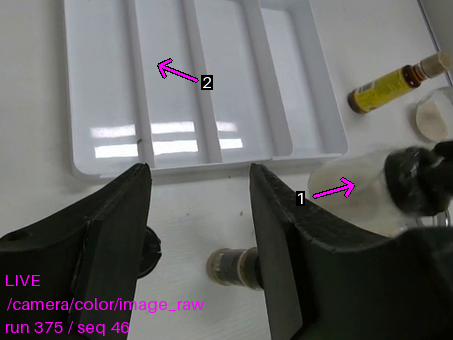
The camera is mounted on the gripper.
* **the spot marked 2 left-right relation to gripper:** left
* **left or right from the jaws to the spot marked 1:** right
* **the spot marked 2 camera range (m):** 0.437
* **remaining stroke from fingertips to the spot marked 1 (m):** 0.077
